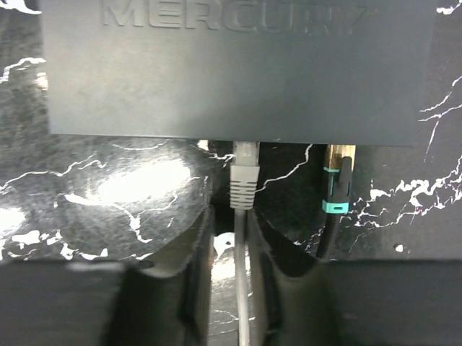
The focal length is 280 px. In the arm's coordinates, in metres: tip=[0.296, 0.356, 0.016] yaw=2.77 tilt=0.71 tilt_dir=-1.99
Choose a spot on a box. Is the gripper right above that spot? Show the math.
Box: at (238, 65)
Going straight down, the gripper lands at: (230, 210)
Gap right in the image ≈ 0.005 m
Gap up in the image ≈ 0.068 m
Image right, in the arm's axes = (cos(yaw), sin(yaw)) = (cos(2.77), sin(2.77)) = (-0.932, 0.363)
Image up, in the arm's axes = (-sin(yaw), cos(yaw)) = (-0.363, -0.932)
Move = gap right × image right + gap up × image up = 0.005 × (-0.932, 0.363) + 0.068 × (-0.363, -0.932) = (-0.029, -0.062) m
Target = tip + move = (0.296, 0.356) + (-0.029, -0.062) = (0.267, 0.294) m
Length of the move = √((-0.029)² + (-0.062)²) = 0.068 m
Lined up (within 0.02 m)? 0.068 ≥ 0.02, so no
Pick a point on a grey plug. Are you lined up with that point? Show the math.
Grey plug: at (244, 177)
Going straight down, the gripper lands at: (230, 210)
Gap right in the image ≈ 0.007 m
Gap up in the image ≈ 0.021 m
Image right, in the arm's axes = (cos(yaw), sin(yaw)) = (cos(2.77), sin(2.77)) = (-0.932, 0.363)
Image up, in the arm's axes = (-sin(yaw), cos(yaw)) = (-0.363, -0.932)
Move = gap right × image right + gap up × image up = 0.007 × (-0.932, 0.363) + 0.021 × (-0.363, -0.932) = (-0.014, -0.017) m
Target = tip + move = (0.296, 0.356) + (-0.014, -0.017) = (0.282, 0.339) m
Length of the move = √((-0.014)² + (-0.017)²) = 0.022 m
Lined up (within 0.02 m)? 0.022 ≥ 0.02, so no
